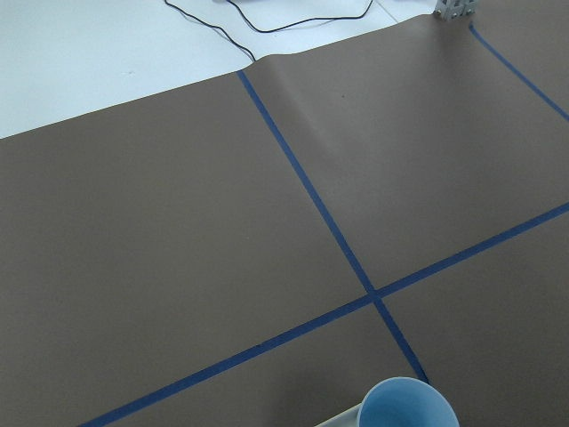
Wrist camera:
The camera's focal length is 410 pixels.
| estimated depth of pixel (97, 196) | 51 cm |
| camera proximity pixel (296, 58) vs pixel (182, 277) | pixel (182, 277) |
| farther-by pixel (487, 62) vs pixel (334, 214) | 15 cm |
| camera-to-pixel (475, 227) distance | 49 cm |
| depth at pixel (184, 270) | 46 cm |
